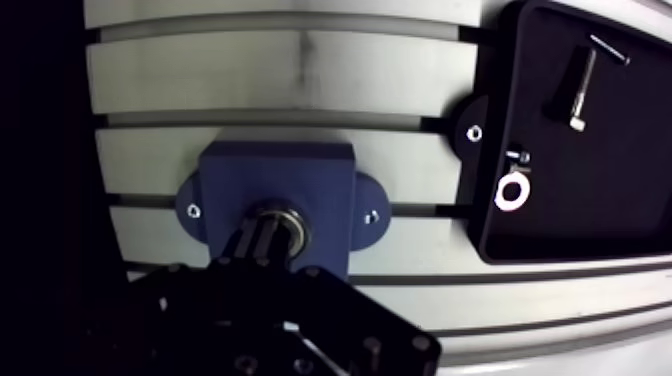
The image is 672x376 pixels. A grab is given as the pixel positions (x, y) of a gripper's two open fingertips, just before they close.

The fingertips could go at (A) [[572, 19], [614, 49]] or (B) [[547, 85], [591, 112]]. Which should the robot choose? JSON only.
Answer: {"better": "B", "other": "misses"}

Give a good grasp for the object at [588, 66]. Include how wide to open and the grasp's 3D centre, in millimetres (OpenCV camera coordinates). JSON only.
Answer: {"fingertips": [[558, 75], [591, 98]], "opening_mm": 28, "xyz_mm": [134, -61, 173]}

